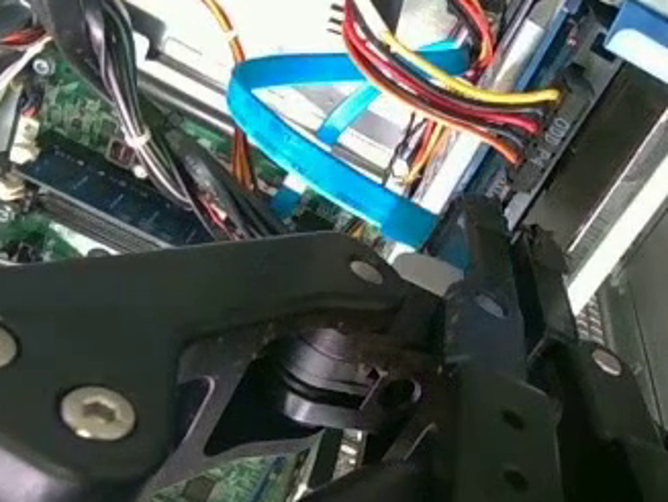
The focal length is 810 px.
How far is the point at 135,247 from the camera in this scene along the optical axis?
351 millimetres

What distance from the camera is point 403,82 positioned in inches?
6.68

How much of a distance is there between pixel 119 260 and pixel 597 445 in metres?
0.06

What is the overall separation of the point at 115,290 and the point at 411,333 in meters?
0.04

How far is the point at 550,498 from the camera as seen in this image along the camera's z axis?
7.8cm

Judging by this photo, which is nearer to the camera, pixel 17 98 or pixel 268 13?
pixel 268 13

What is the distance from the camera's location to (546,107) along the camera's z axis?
0.16 meters

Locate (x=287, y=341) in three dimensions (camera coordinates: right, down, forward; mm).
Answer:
(-6, 12, 106)

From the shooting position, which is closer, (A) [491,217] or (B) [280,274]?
(B) [280,274]

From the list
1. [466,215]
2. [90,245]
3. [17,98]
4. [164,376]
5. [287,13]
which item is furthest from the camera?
[90,245]

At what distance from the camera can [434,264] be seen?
0.13 m

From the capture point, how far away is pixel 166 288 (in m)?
0.09

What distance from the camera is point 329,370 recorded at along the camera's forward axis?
0.353 ft

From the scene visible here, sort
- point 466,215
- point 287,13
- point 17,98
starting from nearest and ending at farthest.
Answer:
point 466,215 < point 287,13 < point 17,98

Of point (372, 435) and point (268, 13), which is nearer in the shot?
point (372, 435)

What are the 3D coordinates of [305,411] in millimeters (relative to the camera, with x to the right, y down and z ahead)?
(-4, 21, 108)

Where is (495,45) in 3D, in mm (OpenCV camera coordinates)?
(44, -56, 221)

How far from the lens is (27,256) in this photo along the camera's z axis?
0.36 m

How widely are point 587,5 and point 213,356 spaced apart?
0.11 m

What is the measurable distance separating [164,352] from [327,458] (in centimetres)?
27.1

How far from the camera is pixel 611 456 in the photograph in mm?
97

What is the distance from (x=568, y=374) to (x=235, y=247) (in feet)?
0.17

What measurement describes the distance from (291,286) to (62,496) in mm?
41
